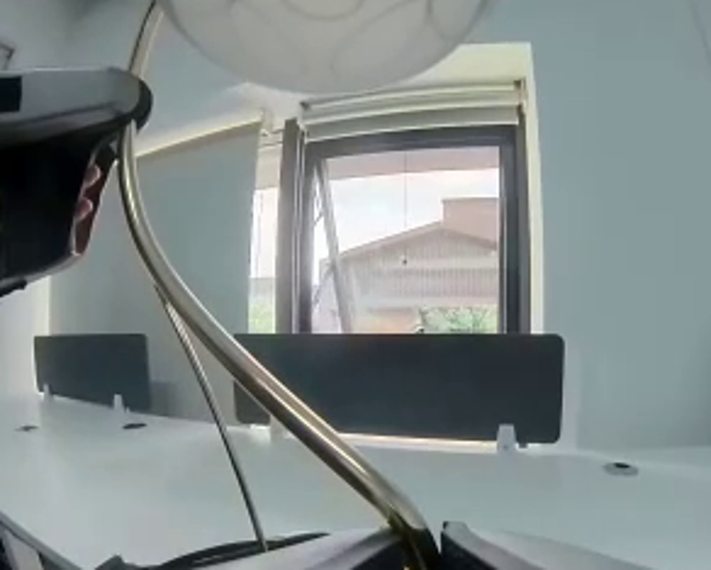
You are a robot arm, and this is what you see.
Operator: ok so the spot at pixel (x=108, y=295) and the spot at pixel (x=429, y=205), which one is further away from the camera in this shot
Robot: the spot at pixel (x=108, y=295)
Operator: How much farther than the spot at pixel (x=320, y=507) is the spot at pixel (x=449, y=412) from the camera? [inches]
Robot: 9.2 inches
Operator: I'd like the distance from the camera to the spot at pixel (x=417, y=483). [inches]
Robot: 22.2 inches
Operator: Estimate the camera's range to the spot at pixel (x=310, y=208). [inches]
Robot: 50.8 inches
